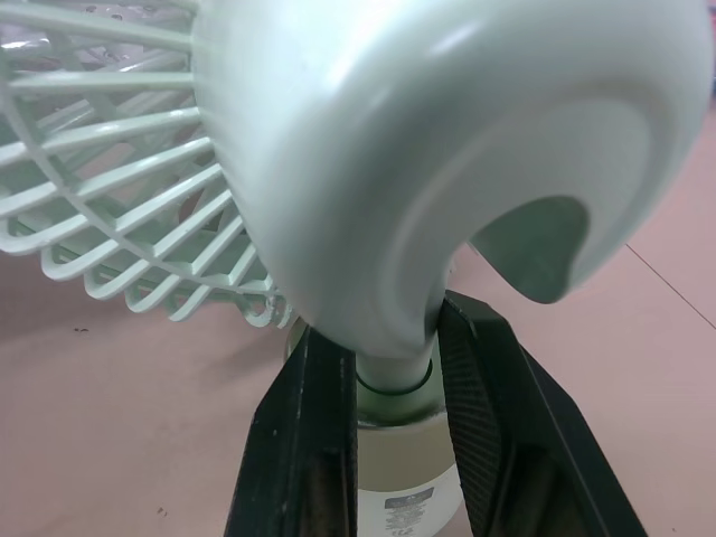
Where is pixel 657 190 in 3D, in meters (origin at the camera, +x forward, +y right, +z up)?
(0.064, 0.044, 0.012)

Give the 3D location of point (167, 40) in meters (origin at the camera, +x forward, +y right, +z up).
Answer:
(0.062, -0.027, 0.033)

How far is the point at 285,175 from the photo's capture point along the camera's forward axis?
0.057 m

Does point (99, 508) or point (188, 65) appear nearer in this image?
point (188, 65)

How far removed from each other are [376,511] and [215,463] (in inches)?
4.02

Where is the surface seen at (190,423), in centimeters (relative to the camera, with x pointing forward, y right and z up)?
(19.9, -7.6, -6.9)

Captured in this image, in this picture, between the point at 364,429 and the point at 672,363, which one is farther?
the point at 672,363

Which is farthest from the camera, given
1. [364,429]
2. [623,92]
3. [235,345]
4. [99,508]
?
[235,345]

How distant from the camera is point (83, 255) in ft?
0.236

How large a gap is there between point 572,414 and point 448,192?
0.037m

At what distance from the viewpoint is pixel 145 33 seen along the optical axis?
6.1cm

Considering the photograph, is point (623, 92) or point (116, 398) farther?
point (116, 398)

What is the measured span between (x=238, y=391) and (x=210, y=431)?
0.069 ft

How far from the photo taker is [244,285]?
83 millimetres

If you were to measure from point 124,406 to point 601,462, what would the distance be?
20.7 cm

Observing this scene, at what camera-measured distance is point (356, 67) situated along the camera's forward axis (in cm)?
4.9

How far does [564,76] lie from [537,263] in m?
0.032

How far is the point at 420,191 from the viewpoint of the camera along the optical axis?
2.35 inches

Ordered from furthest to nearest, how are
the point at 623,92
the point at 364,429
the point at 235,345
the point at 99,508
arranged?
the point at 235,345 → the point at 99,508 → the point at 364,429 → the point at 623,92

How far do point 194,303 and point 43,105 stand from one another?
0.124 ft

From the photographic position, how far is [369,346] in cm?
7.2

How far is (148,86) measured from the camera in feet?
0.213

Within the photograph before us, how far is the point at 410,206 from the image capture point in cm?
6.1
